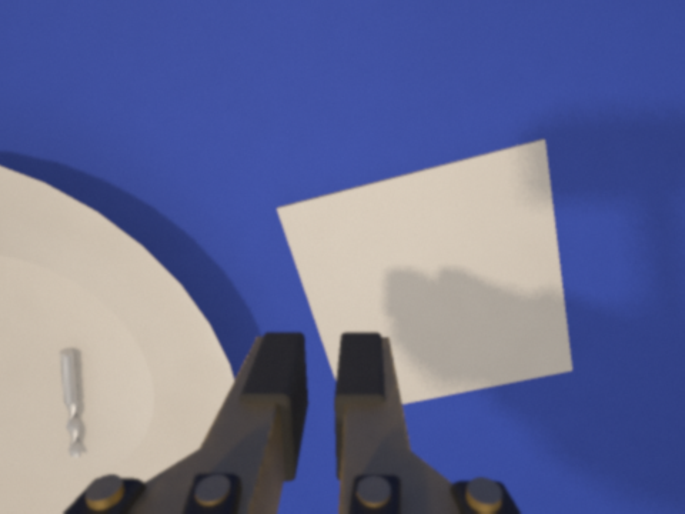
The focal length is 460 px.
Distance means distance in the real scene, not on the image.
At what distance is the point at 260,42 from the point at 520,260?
12.4 centimetres

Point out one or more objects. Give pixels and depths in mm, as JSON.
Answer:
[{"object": "plate", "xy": [6, 336], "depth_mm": 204}, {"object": "tile", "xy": [441, 270], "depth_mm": 183}]

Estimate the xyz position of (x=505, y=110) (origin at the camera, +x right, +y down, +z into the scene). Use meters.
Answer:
(0.058, -0.051, 0.162)

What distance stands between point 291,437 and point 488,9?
0.14 meters

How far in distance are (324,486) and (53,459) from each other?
0.432 feet

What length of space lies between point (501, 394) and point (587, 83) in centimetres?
13.2

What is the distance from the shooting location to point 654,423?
20.7cm

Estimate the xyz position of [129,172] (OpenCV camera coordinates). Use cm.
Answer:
(-8.0, -3.2, 17.8)

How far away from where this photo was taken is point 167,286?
17.0 cm

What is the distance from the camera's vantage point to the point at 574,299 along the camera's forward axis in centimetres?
18.7

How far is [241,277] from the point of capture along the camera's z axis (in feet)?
0.63

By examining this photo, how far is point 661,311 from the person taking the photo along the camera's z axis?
7.34 inches

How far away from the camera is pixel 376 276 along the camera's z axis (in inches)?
7.30

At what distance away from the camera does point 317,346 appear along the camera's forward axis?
0.663 ft

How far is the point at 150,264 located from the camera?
0.544 feet
